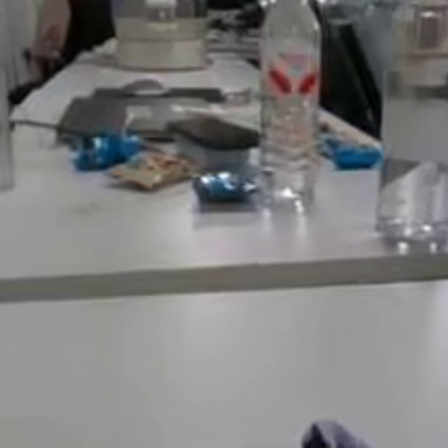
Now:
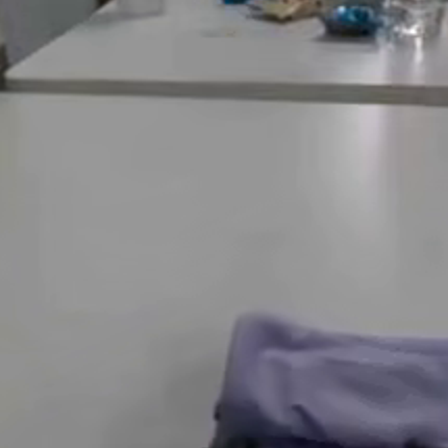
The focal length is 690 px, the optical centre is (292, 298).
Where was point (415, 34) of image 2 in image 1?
[292, 198]
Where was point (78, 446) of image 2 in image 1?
out of view
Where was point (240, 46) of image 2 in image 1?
[111, 224]
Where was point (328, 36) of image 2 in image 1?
[202, 205]
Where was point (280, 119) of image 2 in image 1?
[187, 318]
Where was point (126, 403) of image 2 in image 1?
out of view
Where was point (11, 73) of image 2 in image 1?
out of view
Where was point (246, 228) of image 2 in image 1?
out of view
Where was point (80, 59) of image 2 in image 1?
out of view
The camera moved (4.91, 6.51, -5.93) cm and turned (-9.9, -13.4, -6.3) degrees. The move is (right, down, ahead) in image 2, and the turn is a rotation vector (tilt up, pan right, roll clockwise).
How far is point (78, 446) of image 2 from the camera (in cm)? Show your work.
In image 1: out of view, so can't triangulate
Estimated depth ≈ 23.8 cm
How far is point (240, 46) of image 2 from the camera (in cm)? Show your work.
In image 1: (111, 224)
Lens distortion: small
Without the rotation = (111, 224) rotated by (9.9, 13.4, 6.3) degrees = (289, 93)
Shift in x = 289 - 240 = 49 px
Pixels from centre = 289 - 292 = -3 px
Depth = (focal length * move right - pixels from centre * move ahead) / shift = (690 * 4.91 - (-3) * (-5.93)) / 49 = (3387.9 - 17.79) / 49 = 3370.11 / 49 = 68.8 cm
